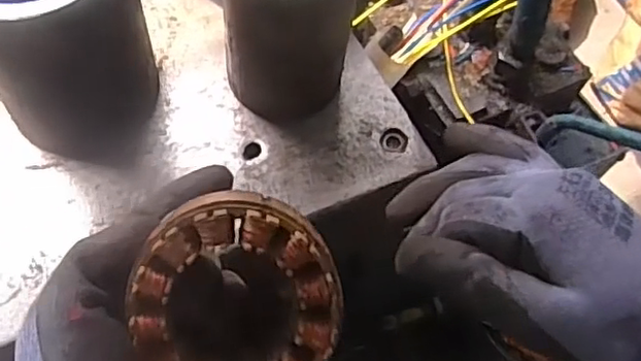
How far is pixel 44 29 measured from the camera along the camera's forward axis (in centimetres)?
31.9

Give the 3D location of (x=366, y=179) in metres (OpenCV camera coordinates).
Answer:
(0.030, -0.003, 0.449)

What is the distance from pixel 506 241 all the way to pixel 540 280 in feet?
0.066

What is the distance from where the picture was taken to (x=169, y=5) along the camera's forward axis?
0.503 metres

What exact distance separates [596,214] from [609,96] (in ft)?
2.702

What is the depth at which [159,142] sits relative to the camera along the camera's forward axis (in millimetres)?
445

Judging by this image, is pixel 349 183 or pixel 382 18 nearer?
pixel 349 183

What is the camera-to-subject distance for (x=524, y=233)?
0.944ft

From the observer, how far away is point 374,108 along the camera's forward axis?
476 millimetres

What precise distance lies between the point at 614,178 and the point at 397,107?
2.135ft

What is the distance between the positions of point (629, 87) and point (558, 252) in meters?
0.825

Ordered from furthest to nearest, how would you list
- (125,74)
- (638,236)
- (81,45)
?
(125,74) > (81,45) > (638,236)

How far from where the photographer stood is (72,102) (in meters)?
0.386

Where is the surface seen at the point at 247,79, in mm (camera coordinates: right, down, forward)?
(-53, -73, 436)

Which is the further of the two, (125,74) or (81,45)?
(125,74)

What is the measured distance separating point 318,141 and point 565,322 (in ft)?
0.719

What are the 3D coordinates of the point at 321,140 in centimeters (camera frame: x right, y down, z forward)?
(-0.2, -3.1, 45.9)

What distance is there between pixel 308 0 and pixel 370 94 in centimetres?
13.9

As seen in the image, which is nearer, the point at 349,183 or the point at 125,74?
the point at 125,74

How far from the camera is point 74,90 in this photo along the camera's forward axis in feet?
1.237

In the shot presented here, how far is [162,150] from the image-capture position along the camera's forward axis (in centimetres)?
44.3

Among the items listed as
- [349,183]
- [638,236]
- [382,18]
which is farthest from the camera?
[382,18]

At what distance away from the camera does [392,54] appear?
0.595 metres
